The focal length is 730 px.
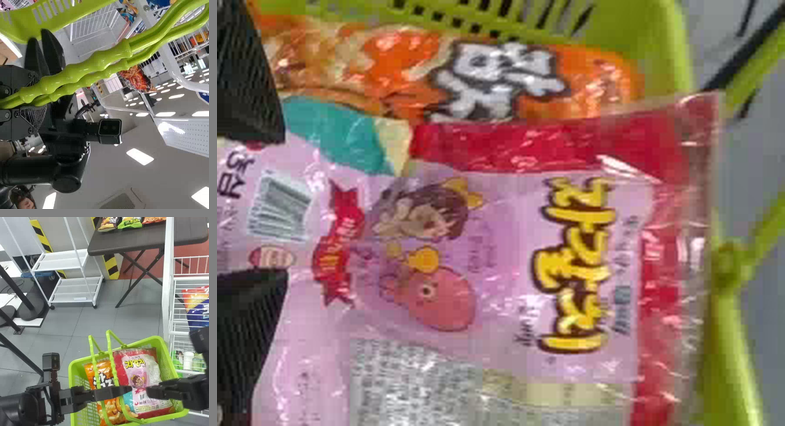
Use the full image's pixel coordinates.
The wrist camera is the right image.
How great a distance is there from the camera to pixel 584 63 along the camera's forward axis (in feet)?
1.23

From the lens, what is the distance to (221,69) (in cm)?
15.0

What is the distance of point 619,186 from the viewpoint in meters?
0.28

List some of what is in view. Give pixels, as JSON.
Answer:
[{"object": "pink bag", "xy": [511, 264]}]

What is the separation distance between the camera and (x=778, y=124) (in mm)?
2012

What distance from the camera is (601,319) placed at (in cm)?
26.1

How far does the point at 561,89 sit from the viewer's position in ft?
1.20

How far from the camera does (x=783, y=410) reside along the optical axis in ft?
4.77
